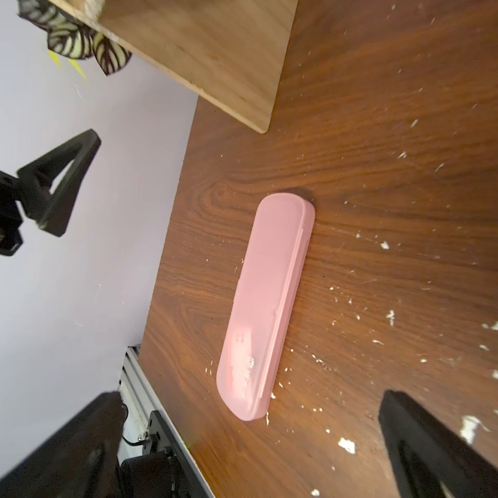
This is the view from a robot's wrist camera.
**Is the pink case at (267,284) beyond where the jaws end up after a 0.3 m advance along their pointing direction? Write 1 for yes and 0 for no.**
0

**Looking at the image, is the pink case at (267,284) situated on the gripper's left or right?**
right

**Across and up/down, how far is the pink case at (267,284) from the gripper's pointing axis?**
right: 0.021 m, down: 0.068 m

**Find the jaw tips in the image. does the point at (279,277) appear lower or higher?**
higher

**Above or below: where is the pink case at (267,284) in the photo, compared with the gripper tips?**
above

